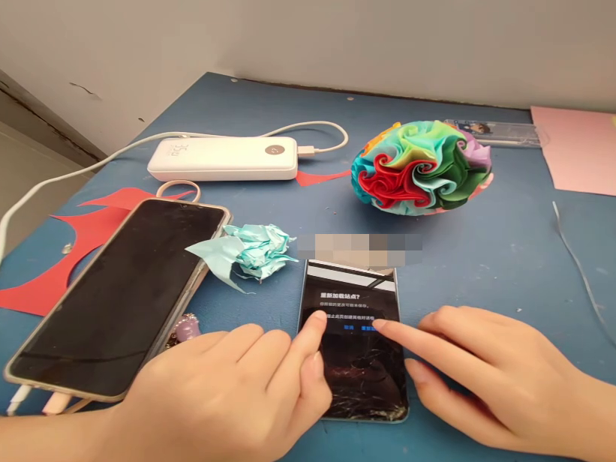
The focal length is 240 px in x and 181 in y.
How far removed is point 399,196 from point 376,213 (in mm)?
69

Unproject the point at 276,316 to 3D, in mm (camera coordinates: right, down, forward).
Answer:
(-24, 89, 186)

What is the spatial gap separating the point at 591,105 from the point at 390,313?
49.6 cm

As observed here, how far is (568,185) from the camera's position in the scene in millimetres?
252

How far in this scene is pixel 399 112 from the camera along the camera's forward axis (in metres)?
0.349

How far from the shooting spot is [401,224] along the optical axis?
229 millimetres

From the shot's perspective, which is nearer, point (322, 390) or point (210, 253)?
point (322, 390)

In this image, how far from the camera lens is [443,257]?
0.682 feet

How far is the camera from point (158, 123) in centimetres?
33.4

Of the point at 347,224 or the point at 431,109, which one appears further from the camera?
the point at 431,109

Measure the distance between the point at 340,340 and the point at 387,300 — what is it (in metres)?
0.053

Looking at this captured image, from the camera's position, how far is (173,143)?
268 millimetres

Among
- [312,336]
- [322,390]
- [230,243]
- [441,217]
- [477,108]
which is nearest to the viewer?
[322,390]

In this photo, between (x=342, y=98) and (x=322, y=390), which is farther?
(x=342, y=98)

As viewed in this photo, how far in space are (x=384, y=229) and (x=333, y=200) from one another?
0.068 m

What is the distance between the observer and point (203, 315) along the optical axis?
7.46 inches

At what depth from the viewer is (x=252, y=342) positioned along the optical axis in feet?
0.419

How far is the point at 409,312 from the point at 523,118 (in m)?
0.409

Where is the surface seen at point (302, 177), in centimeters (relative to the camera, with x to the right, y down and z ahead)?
(-0.5, -8.0, 27.3)

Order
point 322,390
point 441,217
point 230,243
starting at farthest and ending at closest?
1. point 441,217
2. point 230,243
3. point 322,390

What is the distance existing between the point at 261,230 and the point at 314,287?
0.244 ft

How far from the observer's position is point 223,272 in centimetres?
17.3

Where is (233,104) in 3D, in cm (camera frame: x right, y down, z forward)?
(-10.7, -24.4, 35.8)
